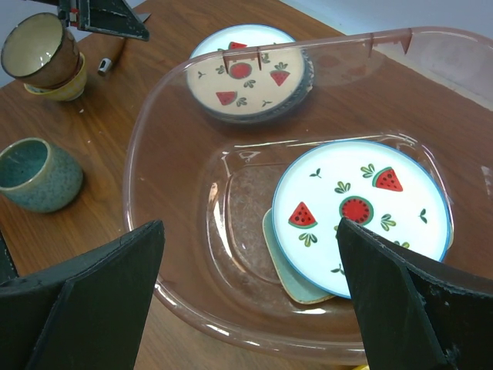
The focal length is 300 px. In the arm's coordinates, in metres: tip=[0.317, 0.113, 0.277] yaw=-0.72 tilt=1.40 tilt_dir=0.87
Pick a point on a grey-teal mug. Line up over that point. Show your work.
Grey-teal mug: at (41, 176)
Spot straight below the gripper: (280, 308)
Offset right in the image ≈ -0.323 m
Offset up in the image ≈ 0.169 m
Image right, in the arm's axes = (cos(yaw), sin(yaw)) = (cos(-0.72), sin(-0.72)) = (0.752, -0.659)
Image up, in the arm's axes = (-sin(yaw), cos(yaw)) = (0.659, 0.752)
Move = offset right × image right + offset up × image up = -0.323 × (0.752, -0.659) + 0.169 × (0.659, 0.752) = (-0.132, 0.340) m
Target = tip + move = (0.317, 0.113) + (-0.132, 0.340) = (0.185, 0.453) m
Length of the move = √((-0.132)² + 0.340²) = 0.365 m
Lined up before moving (within 0.02 m)? 0.365 ≥ 0.02, so no
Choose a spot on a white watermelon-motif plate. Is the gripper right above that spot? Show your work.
White watermelon-motif plate: at (363, 181)
Spot straight below the gripper: (280, 308)
Offset right in the image ≈ 0.117 m
Offset up in the image ≈ 0.147 m
Image right, in the arm's axes = (cos(yaw), sin(yaw)) = (cos(-0.72), sin(-0.72)) = (0.752, -0.659)
Image up, in the arm's axes = (-sin(yaw), cos(yaw)) = (0.659, 0.752)
Move = offset right × image right + offset up × image up = 0.117 × (0.752, -0.659) + 0.147 × (0.659, 0.752) = (0.185, 0.033) m
Target = tip + move = (0.317, 0.113) + (0.185, 0.033) = (0.502, 0.146) m
Length of the move = √(0.185² + 0.033²) = 0.188 m
Lined up (within 0.02 m)? 0.188 ≥ 0.02, so no
